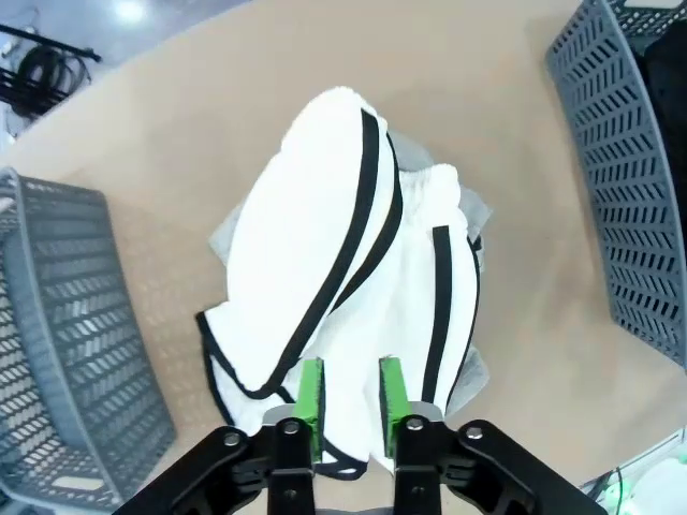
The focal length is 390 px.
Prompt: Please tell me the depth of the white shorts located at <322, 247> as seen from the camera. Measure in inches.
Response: 8.7 in, roughly.

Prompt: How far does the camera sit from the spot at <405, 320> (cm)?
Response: Estimated at 24.2 cm.

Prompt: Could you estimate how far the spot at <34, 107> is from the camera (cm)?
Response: Estimated at 107.5 cm.

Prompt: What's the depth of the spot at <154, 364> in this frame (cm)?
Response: I'd estimate 35.0 cm.

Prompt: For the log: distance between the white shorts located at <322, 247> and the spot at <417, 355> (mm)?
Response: Straight line: 96 mm.

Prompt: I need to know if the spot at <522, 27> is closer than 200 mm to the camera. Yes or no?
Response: No.

